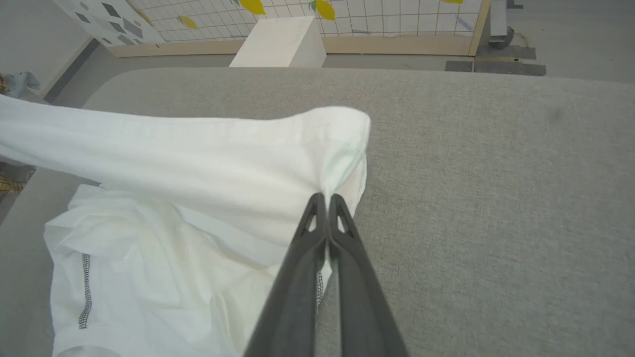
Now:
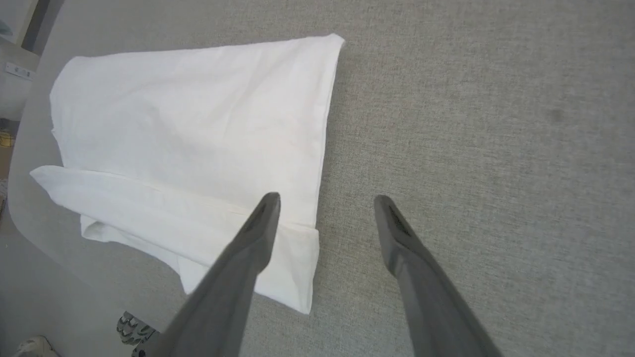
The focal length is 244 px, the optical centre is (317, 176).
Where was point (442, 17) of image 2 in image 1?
[438, 219]
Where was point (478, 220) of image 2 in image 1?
out of view
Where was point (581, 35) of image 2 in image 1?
[561, 263]
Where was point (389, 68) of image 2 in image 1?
[390, 260]
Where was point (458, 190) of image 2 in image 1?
out of view
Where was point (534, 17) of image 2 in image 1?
[519, 237]
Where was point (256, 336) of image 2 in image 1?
out of view
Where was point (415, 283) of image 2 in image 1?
on the gripper
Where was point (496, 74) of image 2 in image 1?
[486, 289]
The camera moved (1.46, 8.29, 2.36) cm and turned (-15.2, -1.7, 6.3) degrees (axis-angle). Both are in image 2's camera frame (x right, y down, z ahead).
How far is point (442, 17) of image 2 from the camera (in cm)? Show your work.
Match in image 1: (438, 219)
Lens distortion: small
With the camera's turn undone = (438, 219) rotated by (15.2, 1.7, -6.3) degrees = (447, 140)
Shift in y = 140 - 17 = 123 px
Pixels from centre = 140 - 176 = -36 px
Depth = (focal length * move down - pixels from centre * move ahead) / shift = (244 * 8.29 - (-36) * 2.36) / 123 = (2022.76 - (-84.96)) / 123 = 2107.72 / 123 = 17.1 cm
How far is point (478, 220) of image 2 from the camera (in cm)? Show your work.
Match in image 1: out of view, so can't triangulate
Estimated depth ≈ 14.1 cm
